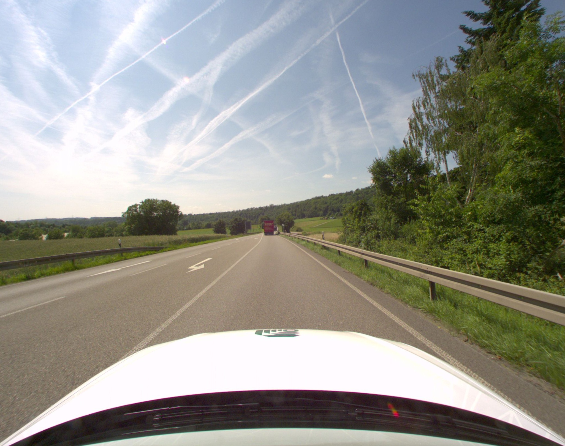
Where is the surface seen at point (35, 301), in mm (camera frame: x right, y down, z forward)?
(-5927, 1857, 6142)

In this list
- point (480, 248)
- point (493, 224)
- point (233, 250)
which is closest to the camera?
point (480, 248)

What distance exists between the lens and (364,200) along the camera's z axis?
23.9 m

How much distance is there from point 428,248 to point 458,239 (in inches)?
90.3

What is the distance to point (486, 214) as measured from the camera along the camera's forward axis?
28.6 feet

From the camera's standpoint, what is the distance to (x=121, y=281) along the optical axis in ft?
27.2

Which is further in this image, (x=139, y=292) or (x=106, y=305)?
(x=139, y=292)

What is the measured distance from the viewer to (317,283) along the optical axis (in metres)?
7.36

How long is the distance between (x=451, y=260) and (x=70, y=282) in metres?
13.7

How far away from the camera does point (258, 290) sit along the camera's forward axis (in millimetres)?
6776

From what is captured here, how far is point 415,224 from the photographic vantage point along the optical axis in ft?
69.3

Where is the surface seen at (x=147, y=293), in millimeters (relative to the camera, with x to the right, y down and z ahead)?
(-3427, 1755, 6589)

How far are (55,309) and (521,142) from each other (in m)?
12.0

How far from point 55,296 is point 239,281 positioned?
4767 millimetres

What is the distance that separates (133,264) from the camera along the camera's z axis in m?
13.2

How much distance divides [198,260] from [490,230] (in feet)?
39.1

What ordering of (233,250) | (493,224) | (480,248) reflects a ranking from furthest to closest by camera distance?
(233,250)
(493,224)
(480,248)

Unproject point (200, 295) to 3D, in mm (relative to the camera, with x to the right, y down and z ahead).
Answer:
(-1955, 1697, 6173)

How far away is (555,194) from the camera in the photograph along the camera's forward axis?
23.0 ft

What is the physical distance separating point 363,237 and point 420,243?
277 inches

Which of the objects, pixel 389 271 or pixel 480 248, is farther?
pixel 480 248

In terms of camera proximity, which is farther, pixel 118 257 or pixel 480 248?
pixel 118 257

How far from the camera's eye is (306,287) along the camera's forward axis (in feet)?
22.5
